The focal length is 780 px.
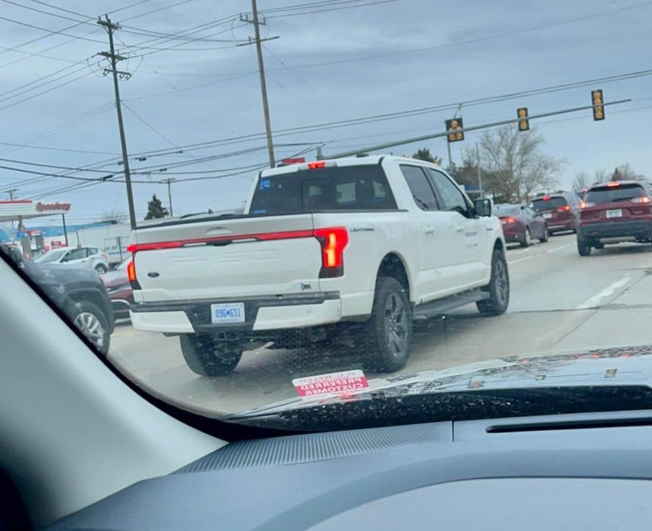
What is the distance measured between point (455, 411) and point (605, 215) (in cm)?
1628

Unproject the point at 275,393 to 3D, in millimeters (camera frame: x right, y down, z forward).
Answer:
(-313, 790, 4812)

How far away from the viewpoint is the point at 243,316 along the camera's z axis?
559 cm

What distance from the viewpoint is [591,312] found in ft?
27.6

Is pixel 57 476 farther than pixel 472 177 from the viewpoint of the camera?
No

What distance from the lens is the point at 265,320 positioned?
18.4 feet

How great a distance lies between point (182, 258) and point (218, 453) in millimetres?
3209

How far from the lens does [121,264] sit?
4.73 meters

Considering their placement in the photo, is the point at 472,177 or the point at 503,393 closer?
the point at 503,393

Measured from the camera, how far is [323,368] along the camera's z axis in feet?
19.0

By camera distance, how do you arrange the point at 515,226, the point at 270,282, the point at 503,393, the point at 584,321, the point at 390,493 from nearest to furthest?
the point at 390,493, the point at 503,393, the point at 270,282, the point at 584,321, the point at 515,226

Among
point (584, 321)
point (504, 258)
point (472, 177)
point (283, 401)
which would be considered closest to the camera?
point (283, 401)

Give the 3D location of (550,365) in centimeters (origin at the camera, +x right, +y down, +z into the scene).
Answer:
(85, 38, 296)

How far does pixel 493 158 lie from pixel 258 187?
11.5 metres

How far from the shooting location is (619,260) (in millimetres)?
15844

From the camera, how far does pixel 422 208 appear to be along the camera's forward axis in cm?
775

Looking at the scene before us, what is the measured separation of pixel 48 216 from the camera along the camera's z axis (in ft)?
9.02

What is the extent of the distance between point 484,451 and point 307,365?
389 cm

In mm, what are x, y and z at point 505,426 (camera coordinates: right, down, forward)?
(514, 460, 2227)

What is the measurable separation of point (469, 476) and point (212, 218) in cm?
392

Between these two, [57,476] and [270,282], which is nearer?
[57,476]

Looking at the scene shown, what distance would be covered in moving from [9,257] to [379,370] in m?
4.08

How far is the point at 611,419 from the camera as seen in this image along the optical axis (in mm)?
2121
